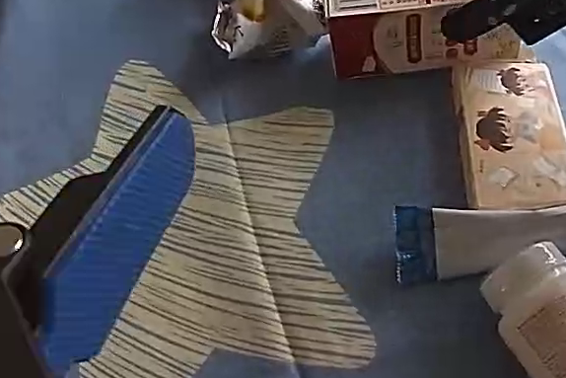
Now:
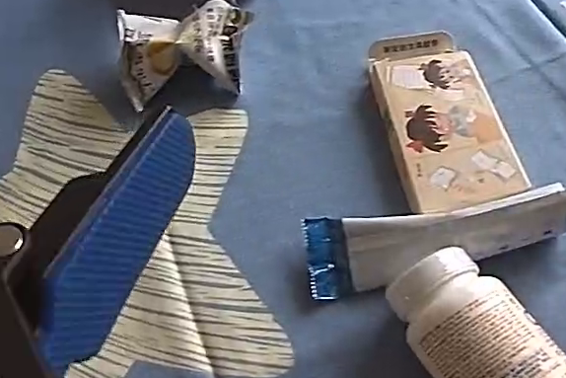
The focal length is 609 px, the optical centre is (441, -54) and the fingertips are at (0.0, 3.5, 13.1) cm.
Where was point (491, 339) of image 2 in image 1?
out of view
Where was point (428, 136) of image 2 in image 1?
[495, 137]
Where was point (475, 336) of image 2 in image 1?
out of view
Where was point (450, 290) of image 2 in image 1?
[548, 280]
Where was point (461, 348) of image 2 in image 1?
[563, 331]
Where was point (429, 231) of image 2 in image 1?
[514, 227]
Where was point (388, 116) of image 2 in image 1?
[461, 116]
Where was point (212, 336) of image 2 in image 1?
[296, 326]
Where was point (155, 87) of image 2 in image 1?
[239, 83]
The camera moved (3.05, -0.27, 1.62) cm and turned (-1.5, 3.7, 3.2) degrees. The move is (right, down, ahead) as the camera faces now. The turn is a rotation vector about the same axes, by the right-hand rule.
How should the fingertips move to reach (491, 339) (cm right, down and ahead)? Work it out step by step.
Same point in image 1: out of view, so can't triangulate
Depth ~ 19.2 cm
Right of the camera ~ 1.9 cm
Down from the camera ~ 14.7 cm
Offset = (right, down, depth) - fingertips = (1.9, 14.7, 19.2) - (0.0, 3.5, 13.1) = (1.9, 11.2, 6.1) cm
Would closing now pinch that exact spot? no
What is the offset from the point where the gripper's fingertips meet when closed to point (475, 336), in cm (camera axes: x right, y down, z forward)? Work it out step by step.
Same point in image 1: out of view, so can't triangulate
Depth ~ 19.3 cm
Right of the camera ~ 1.3 cm
Down from the camera ~ 14.5 cm
Offset = (right, down, depth) - fingertips = (1.3, 14.5, 19.3) - (0.0, 3.5, 13.1) = (1.3, 11.0, 6.2) cm
Would closing now pinch that exact spot? no
